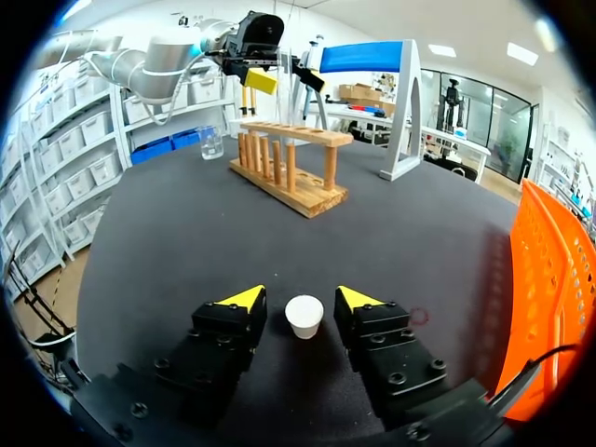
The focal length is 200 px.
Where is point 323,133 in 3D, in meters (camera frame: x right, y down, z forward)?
(0.025, -0.097, 0.212)

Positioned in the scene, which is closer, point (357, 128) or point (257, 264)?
point (257, 264)

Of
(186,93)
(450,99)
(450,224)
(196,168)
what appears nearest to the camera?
(450,224)

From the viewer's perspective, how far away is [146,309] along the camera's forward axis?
11.3 centimetres

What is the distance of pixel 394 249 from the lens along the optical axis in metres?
0.173

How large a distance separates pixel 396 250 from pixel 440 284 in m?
0.056

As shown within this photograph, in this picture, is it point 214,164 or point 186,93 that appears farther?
point 186,93

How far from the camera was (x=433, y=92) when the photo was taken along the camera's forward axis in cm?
377.6

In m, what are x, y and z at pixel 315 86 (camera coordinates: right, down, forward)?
(0.020, -0.199, 0.249)

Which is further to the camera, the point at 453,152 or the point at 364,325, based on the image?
the point at 453,152

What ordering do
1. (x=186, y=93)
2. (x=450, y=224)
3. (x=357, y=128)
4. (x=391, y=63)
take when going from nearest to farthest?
(x=450, y=224) → (x=391, y=63) → (x=186, y=93) → (x=357, y=128)

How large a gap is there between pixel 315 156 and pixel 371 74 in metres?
4.426

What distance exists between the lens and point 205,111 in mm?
1876

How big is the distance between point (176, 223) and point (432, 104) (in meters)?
6.282

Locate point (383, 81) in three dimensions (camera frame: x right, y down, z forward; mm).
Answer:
(1944, -3259, 3579)

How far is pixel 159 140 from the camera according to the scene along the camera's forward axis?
1635 mm

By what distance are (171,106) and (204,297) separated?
0.379 metres

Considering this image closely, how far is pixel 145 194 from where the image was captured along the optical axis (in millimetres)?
295

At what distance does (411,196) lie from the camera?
0.263 meters

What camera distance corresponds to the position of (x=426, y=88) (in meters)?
3.881

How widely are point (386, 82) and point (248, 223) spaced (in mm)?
5216

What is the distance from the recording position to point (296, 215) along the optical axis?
226 millimetres

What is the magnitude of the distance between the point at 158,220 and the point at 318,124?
9.360 feet
